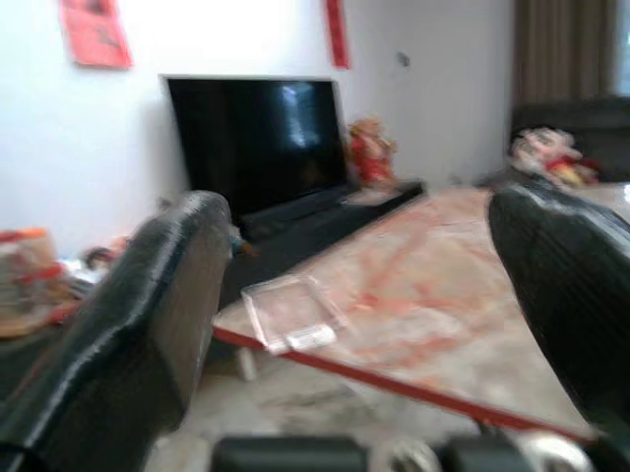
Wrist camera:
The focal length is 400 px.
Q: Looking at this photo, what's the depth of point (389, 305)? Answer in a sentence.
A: The distance between the lens and point (389, 305) is 0.506 m.
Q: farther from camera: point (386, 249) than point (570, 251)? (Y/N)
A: Y
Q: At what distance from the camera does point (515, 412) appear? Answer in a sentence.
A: From where the picture was taken, point (515, 412) is about 0.304 m away.
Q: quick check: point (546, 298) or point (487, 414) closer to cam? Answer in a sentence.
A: Weighing point (546, 298) against point (487, 414) for camera distance, the nearer is point (546, 298).
